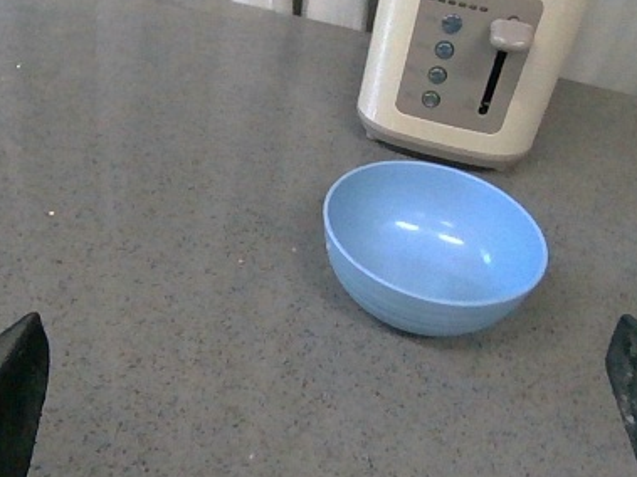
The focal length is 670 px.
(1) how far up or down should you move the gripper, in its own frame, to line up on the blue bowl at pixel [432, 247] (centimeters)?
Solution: Move 19.3 centimeters down.
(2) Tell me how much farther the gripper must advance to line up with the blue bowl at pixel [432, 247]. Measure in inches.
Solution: That'd be 12.1 inches.
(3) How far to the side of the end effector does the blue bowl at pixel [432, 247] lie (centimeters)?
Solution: Close to 11.2 centimeters right.
